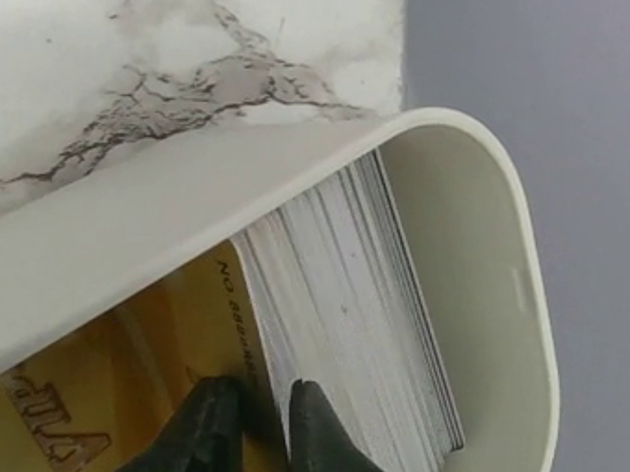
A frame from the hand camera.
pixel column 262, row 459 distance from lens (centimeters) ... 14.3
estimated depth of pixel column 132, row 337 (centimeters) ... 16.6
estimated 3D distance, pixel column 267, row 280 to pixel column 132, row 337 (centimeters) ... 3.7
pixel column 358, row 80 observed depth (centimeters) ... 24.5
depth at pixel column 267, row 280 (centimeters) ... 14.8
